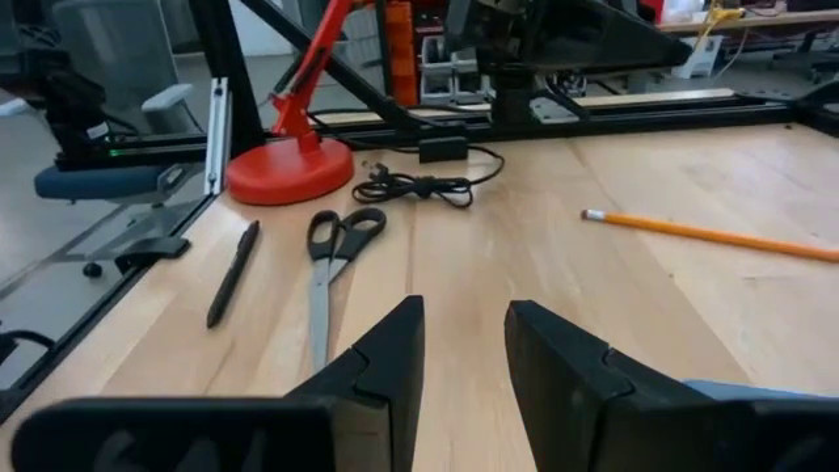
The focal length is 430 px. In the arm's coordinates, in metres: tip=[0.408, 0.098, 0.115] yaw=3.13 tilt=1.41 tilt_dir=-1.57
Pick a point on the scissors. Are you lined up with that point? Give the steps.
Scissors: pixel (329, 268)
Going straight down, the gripper lands: below the picture
Error right in the picture ≈ -0.095 m
Error up in the picture ≈ 0.197 m
Picture right, in the arm's axes = (cos(yaw), sin(yaw)) = (cos(3.13), sin(3.13)) = (-1.000, 0.012)
Picture up, in the arm's axes = (-sin(yaw), cos(yaw)) = (-0.012, -1.000)
Move = error right × picture right + error up × picture up = -0.095 × (-1.000, 0.012) + 0.197 × (-0.012, -1.000) = (0.093, -0.198) m
Target = tip + move = (0.408, 0.098) + (0.093, -0.198) = (0.501, -0.100) m
Length of the move = √(0.093² + (-0.198)²) = 0.219 m
Lined up (within 0.02 m)? 0.219 ≥ 0.02, so no
